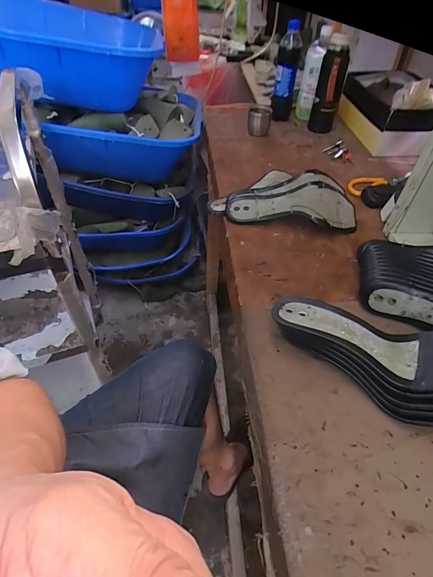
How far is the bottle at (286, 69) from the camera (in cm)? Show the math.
Opposite edges: (294, 18), (280, 121)
Real size ≈ 27.6 cm
Size in the image = √((294 - 280)² + (121 - 18)²) = 104 px
Focal length ≈ 330 px
Distance = focal length · real size / size in the image = 330 · 27.6 / 104 = 87.6 cm
